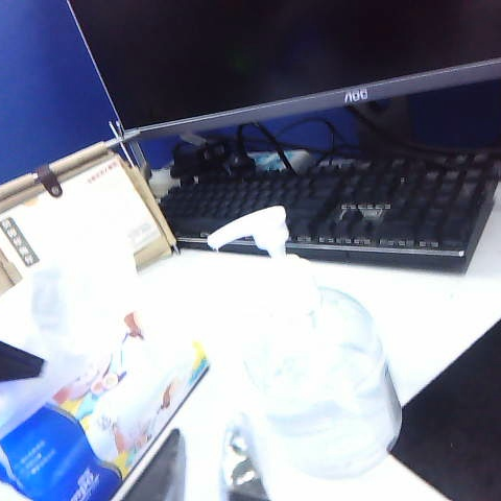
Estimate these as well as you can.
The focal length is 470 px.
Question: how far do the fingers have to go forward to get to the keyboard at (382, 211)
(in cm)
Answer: 35.5 centimeters

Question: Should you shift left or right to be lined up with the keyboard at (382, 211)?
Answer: Right

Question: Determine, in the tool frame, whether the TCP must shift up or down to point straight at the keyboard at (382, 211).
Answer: Down

